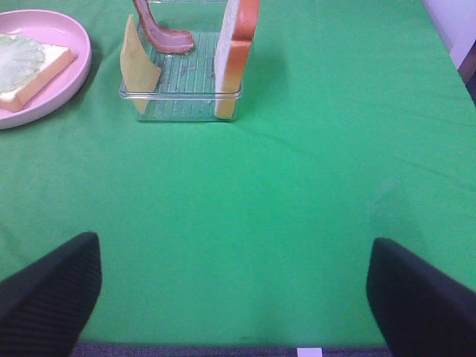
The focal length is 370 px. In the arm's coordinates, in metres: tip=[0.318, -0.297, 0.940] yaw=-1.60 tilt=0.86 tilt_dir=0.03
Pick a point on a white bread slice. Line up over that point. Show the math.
White bread slice: at (240, 18)
Spot straight below the gripper: (248, 326)
Error right in the picture ≈ -0.001 m
Error up in the picture ≈ 0.251 m
Picture right, in the arm's axes = (cos(yaw), sin(yaw)) = (cos(-1.60), sin(-1.60)) = (-0.029, -1.000)
Picture up, in the arm's axes = (-sin(yaw), cos(yaw)) = (1.000, -0.029)
Move = error right × picture right + error up × picture up = -0.001 × (-0.029, -1.000) + 0.251 × (1.000, -0.029) = (0.251, -0.006) m
Goal = tip + move = (0.318, -0.297) + (0.251, -0.006) = (0.569, -0.303) m
Distance to move = √(0.251² + (-0.006)²) = 0.251 m
Already lined up (within 0.02 m)? 0.251 ≥ 0.02, so no
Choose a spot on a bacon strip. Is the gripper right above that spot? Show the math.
Bacon strip: at (167, 41)
Spot straight below the gripper: (248, 326)
Error right in the picture ≈ -0.104 m
Error up in the picture ≈ 0.359 m
Picture right, in the arm's axes = (cos(yaw), sin(yaw)) = (cos(-1.60), sin(-1.60)) = (-0.029, -1.000)
Picture up, in the arm's axes = (-sin(yaw), cos(yaw)) = (1.000, -0.029)
Move = error right × picture right + error up × picture up = -0.104 × (-0.029, -1.000) + 0.359 × (1.000, -0.029) = (0.362, 0.094) m
Goal = tip + move = (0.318, -0.297) + (0.362, 0.094) = (0.680, -0.203) m
Distance to move = √(0.362² + 0.094²) = 0.374 m
Lined up (within 0.02 m)? 0.374 ≥ 0.02, so no
